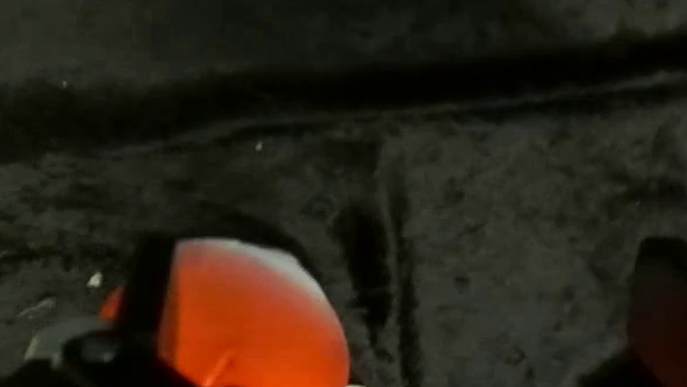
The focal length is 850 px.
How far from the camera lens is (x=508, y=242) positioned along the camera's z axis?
0.297 meters

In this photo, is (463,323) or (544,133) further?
(463,323)

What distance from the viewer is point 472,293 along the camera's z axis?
305 millimetres

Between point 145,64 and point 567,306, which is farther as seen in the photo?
point 567,306

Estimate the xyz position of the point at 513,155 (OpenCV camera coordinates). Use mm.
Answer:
(54, -13, 281)

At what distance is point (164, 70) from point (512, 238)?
0.428ft

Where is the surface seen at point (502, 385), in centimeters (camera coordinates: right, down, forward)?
(5.8, 7.1, 32.9)

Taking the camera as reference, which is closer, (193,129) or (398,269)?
(193,129)

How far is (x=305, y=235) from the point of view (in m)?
0.282

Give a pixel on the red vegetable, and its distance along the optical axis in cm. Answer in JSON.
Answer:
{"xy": [256, 329], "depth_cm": 23.6}

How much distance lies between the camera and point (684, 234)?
0.307 metres

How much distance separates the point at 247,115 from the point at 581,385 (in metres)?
0.170

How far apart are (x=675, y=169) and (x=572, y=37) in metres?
0.062

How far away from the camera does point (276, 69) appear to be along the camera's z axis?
25.2cm

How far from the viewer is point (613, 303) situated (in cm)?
31.8

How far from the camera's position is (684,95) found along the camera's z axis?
280 millimetres

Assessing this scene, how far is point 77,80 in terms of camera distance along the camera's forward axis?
0.801 ft
